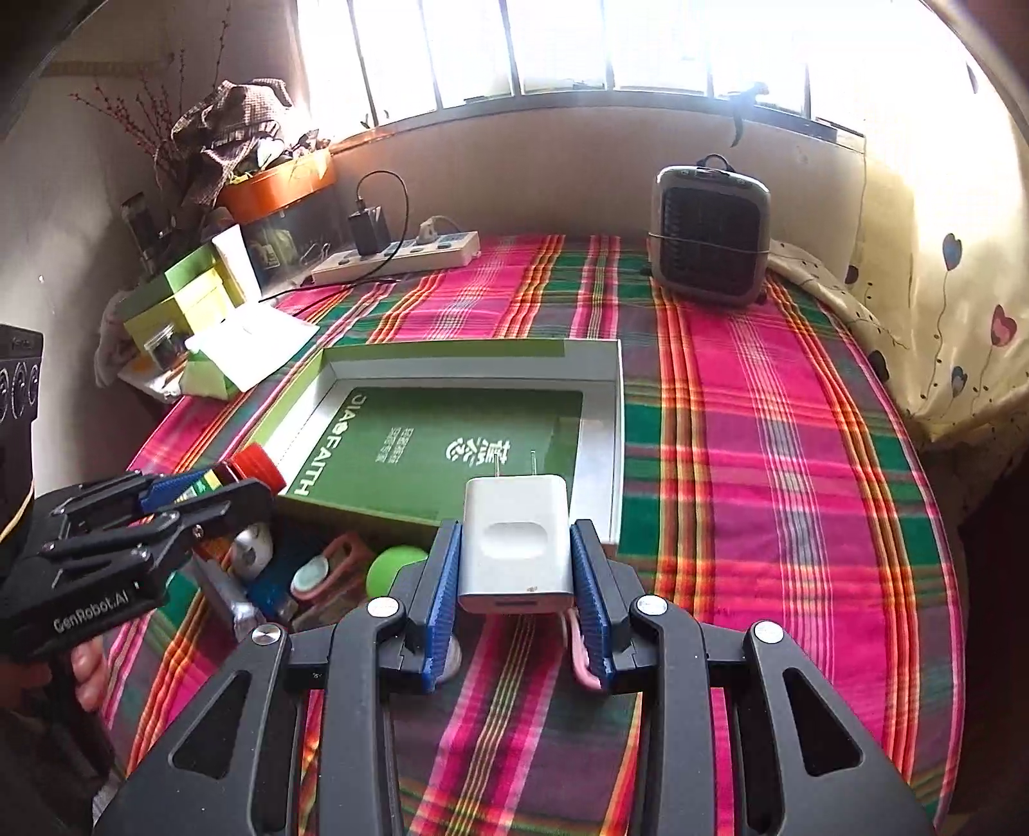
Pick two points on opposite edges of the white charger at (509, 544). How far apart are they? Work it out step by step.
Actual span: about 3.1 cm
Edges: (461, 547), (569, 542)
Span in the image = sqrt((569 - 461)^2 + (547 - 542)^2) = 108 px
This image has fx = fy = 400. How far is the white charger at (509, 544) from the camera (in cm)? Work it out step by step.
Depth = focal length * actual span / span in the image = 400 * 3.1 / 108 = 11.5 cm
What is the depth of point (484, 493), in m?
0.122
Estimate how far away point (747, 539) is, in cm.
17.9
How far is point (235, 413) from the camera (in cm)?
32.8
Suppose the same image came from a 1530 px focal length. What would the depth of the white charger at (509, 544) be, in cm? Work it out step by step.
Depth = focal length * actual span / span in the image = 1530 * 3.1 / 108 = 43.9 cm
